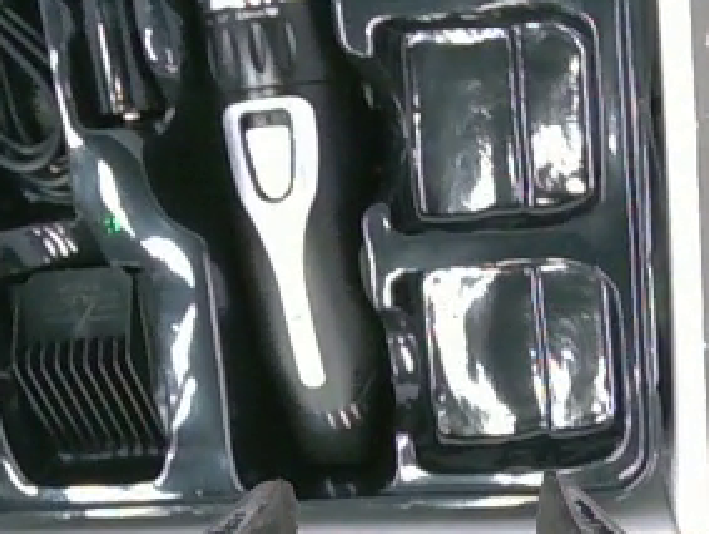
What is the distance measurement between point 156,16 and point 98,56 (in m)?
0.019

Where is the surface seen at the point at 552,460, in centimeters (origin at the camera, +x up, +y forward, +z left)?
(-4.9, 24.4, -5.0)

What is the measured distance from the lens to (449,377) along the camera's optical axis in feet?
0.827

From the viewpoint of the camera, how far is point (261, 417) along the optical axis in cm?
27.2

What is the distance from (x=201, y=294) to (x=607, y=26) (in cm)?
12.2

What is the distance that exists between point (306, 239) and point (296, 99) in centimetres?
3.5

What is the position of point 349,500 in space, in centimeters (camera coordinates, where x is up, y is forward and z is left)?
(-6.2, 25.8, 0.1)

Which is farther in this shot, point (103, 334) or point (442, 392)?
point (103, 334)

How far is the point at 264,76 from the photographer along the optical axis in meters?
0.250

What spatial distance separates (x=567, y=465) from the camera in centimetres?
24.2

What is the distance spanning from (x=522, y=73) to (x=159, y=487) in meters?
0.147

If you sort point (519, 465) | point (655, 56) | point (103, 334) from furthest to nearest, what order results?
point (103, 334), point (519, 465), point (655, 56)

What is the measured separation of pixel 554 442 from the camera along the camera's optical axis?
24.4cm

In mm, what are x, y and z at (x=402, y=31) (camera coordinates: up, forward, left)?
(56, 243, -12)

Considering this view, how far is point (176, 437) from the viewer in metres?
0.271

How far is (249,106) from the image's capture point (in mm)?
252

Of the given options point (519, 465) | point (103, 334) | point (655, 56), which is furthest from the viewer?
point (103, 334)

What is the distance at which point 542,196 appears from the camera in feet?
0.786

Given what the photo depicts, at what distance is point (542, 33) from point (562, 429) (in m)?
0.096

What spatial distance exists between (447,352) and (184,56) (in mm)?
100

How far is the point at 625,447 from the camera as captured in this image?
9.30 inches

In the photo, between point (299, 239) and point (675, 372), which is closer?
point (675, 372)
